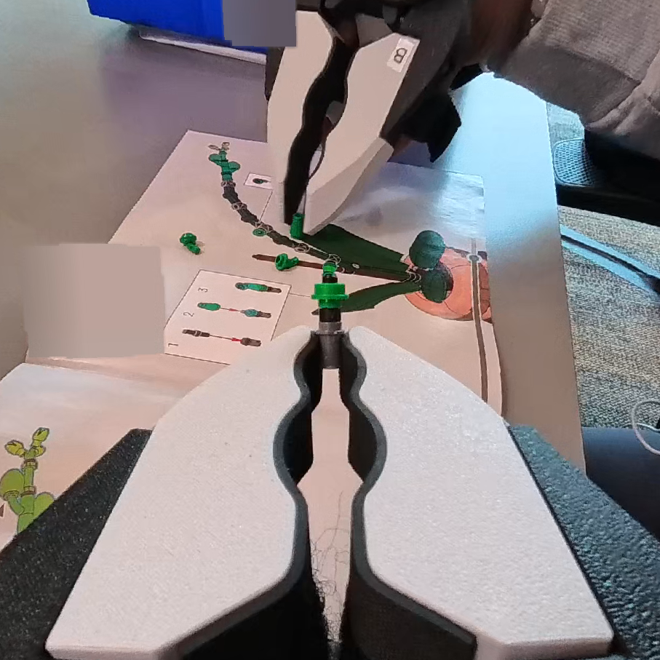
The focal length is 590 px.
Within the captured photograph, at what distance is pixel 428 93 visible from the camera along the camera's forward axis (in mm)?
251

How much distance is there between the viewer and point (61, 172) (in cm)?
31.1

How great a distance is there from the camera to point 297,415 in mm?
98

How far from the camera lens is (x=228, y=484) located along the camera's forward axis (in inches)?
3.28

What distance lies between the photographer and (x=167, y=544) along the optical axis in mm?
74

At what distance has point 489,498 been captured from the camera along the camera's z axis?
3.15 inches

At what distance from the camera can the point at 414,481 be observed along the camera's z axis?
0.08m

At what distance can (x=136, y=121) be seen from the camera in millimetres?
359

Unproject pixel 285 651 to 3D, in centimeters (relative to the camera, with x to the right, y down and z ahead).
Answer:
(-0.6, 4.2, 7.3)

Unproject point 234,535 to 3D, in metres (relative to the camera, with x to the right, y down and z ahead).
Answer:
(-0.013, 0.027, 0.075)

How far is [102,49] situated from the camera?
17.04 inches
